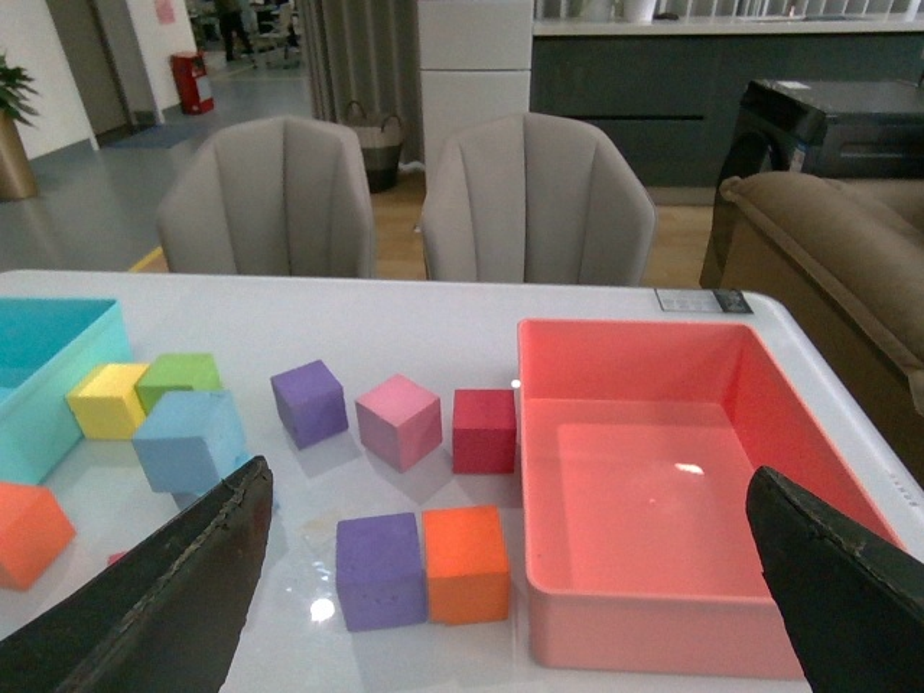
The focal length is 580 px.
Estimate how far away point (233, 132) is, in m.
1.180
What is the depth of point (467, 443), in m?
0.541
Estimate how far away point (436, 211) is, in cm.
104.8
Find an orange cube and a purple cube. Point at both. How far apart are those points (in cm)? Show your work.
Orange cube: at (465, 559), depth ≈ 41.0 cm
Purple cube: at (378, 568), depth ≈ 40.5 cm
Difference in the image plane ≈ 6.1 cm
Depth difference = 41.0 - 40.5 = 0.5 cm
Distance = √(difference in the image plane² + depth difference²) = √(6.1² + 0.5²) = 6.1 cm
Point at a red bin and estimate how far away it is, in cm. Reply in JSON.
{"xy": [656, 635], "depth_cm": 37.0}
